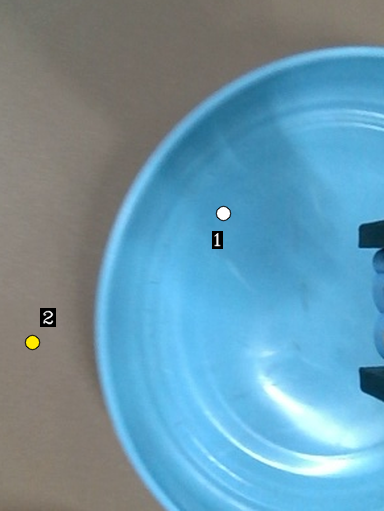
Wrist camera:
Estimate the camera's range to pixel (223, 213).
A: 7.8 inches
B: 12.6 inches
A
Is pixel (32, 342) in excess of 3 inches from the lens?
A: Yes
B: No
A
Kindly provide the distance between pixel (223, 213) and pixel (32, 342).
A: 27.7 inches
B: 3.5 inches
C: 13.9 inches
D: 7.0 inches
B
